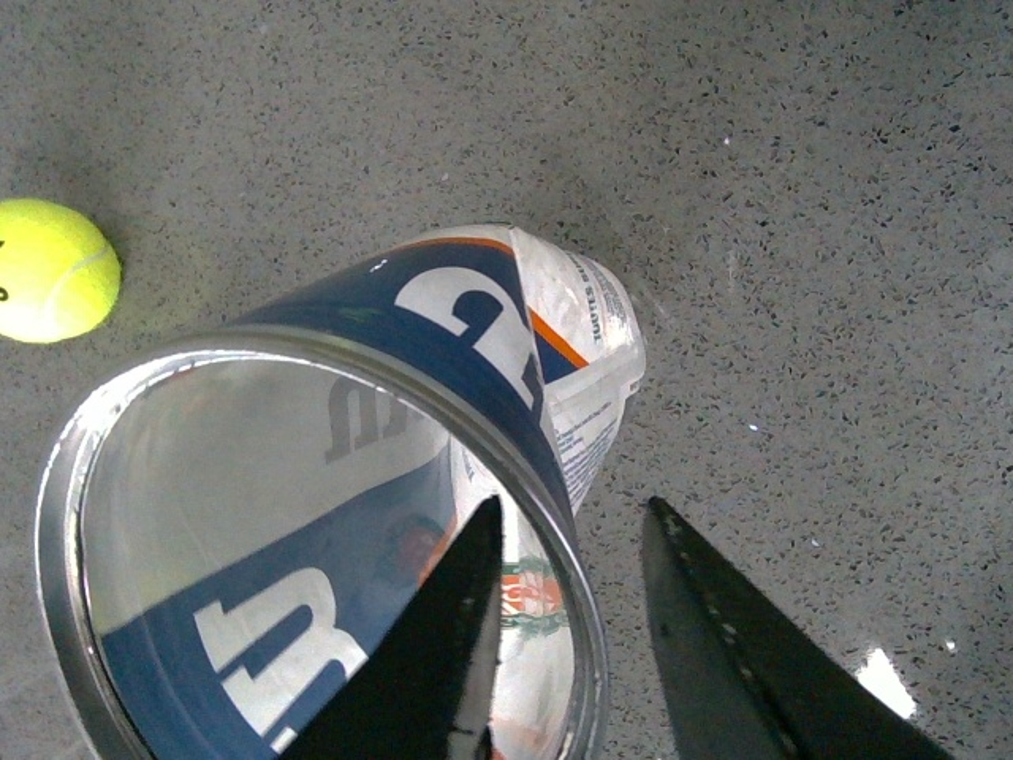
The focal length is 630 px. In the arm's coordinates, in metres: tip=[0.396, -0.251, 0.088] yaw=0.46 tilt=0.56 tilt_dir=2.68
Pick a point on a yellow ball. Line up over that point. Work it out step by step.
Yellow ball: pixel (57, 262)
Going straight down, the gripper lands at: (561, 522)
Gap right in the image ≈ -0.272 m
Gap up in the image ≈ 0.059 m
Image right, in the arm's axes = (cos(yaw), sin(yaw)) = (cos(0.46), sin(0.46)) = (0.896, 0.444)
Image up, in the arm's axes = (-sin(yaw), cos(yaw)) = (-0.444, 0.896)
Move = gap right * image right + gap up * image up = -0.272 * (0.896, 0.444) + 0.059 * (-0.444, 0.896) = (-0.270, -0.068) m
Goal = tip + move = (0.396, -0.251) + (-0.270, -0.068) = (0.126, -0.319) m
Length of the move = sqrt((-0.270)^2 + (-0.068)^2) = 0.278 m
Already lined up (within 0.02 m)? 0.278 >= 0.02, so no
